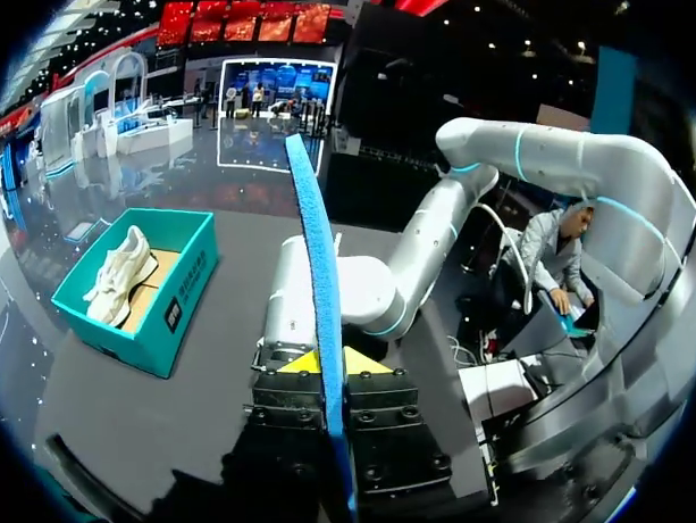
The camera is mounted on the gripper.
more distant of pixel (x=359, y=198) / pixel (x=182, y=143) - Pixel (x=182, y=143).
camera range to pixel (x=365, y=312) - 0.32 meters.
pixel (x=444, y=305) or pixel (x=386, y=409) nearer camera - Pixel (x=386, y=409).
lens-to-pixel (x=168, y=109) distance - 3.28 meters.
